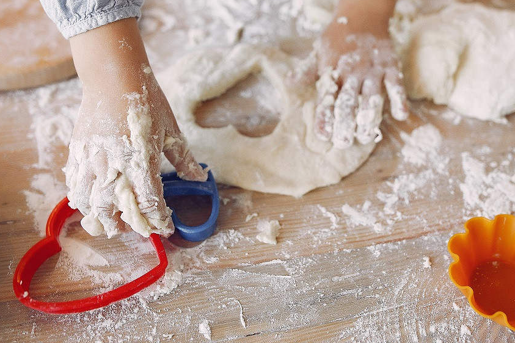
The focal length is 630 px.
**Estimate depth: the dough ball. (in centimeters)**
roughly 53.1 centimeters

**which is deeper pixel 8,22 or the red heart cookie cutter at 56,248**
pixel 8,22

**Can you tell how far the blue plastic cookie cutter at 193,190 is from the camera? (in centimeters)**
roughly 44.4 centimeters

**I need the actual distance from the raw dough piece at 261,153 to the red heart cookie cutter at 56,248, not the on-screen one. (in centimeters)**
roughly 15.7 centimeters

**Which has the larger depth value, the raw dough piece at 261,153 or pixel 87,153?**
the raw dough piece at 261,153

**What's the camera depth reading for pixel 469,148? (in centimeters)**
roughly 50.6 centimeters

